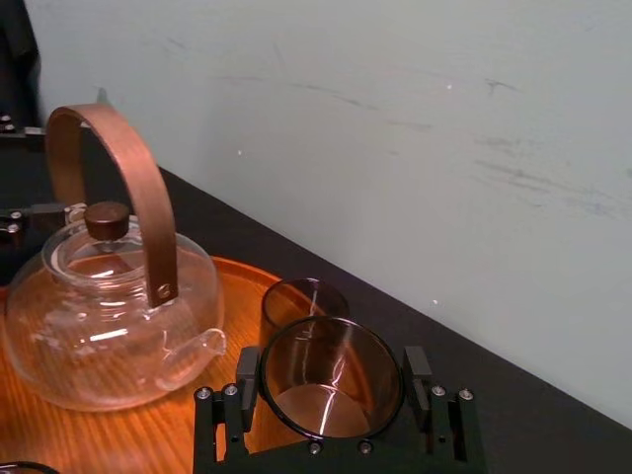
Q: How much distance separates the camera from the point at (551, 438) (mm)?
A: around 296 mm
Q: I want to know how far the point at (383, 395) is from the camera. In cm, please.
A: around 18.4 cm
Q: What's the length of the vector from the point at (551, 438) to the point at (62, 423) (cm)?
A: around 35.0 cm
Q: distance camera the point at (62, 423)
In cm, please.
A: around 25.0 cm
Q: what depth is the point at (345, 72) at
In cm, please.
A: around 38.0 cm
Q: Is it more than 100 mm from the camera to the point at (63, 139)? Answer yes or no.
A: yes
